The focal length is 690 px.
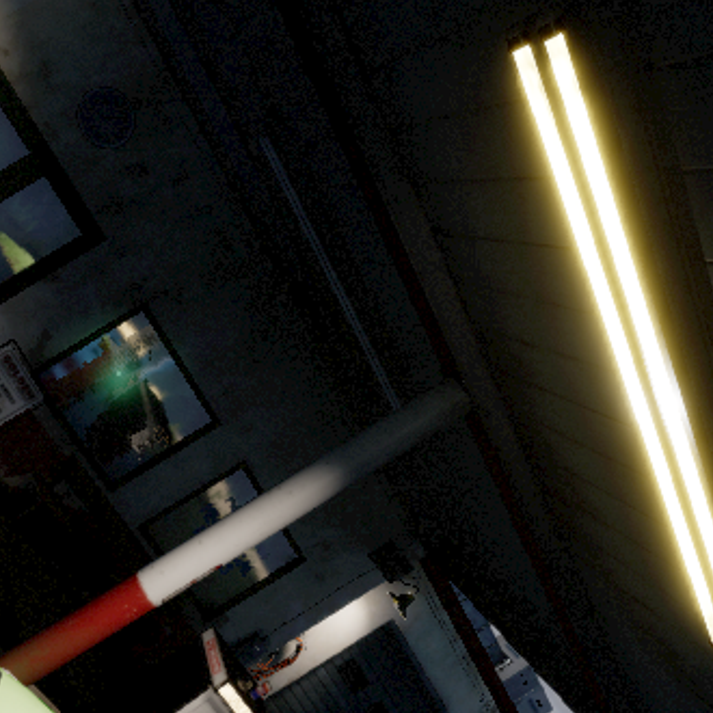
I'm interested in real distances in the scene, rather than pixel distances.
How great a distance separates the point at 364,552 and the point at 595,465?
5.71 metres

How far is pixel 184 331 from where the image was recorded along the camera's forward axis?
785 cm

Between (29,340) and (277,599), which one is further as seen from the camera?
(277,599)

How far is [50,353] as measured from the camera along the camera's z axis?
736 centimetres

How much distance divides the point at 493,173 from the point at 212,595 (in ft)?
23.3

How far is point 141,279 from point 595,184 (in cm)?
598

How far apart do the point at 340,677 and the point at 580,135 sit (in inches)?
413

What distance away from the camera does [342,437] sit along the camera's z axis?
8857mm

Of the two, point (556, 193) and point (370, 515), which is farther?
point (370, 515)

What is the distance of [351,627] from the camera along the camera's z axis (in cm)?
1064

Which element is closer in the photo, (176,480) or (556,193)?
(556,193)

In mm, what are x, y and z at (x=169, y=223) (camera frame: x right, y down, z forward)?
(-2081, -1434, 7558)

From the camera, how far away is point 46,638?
414 cm

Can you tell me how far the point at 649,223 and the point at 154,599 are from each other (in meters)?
3.53

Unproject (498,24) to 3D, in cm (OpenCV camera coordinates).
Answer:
(51, -123, 287)

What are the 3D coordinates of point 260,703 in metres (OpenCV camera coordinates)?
(-0.72, 2.59, 4.85)

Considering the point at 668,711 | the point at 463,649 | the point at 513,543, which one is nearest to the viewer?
the point at 668,711

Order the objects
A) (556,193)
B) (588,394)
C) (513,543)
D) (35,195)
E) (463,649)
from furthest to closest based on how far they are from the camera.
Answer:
(463,649) → (35,195) → (513,543) → (588,394) → (556,193)

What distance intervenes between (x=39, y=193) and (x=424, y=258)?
473cm

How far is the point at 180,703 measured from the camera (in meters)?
4.32

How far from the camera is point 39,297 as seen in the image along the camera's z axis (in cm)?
721

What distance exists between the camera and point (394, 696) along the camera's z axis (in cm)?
1146

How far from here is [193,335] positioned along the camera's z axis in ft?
25.9
